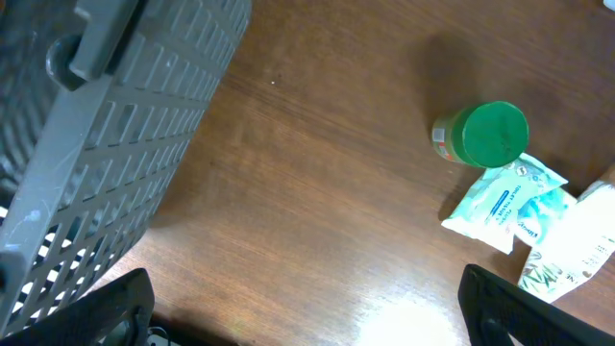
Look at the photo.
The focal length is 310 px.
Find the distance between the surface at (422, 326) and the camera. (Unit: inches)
16.6 in

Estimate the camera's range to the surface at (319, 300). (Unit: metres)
0.416 m

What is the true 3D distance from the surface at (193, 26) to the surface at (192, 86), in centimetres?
7.4 cm

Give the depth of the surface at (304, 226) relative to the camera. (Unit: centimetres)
40.2 cm

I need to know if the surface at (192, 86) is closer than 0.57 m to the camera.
yes

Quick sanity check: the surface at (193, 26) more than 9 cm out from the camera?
yes

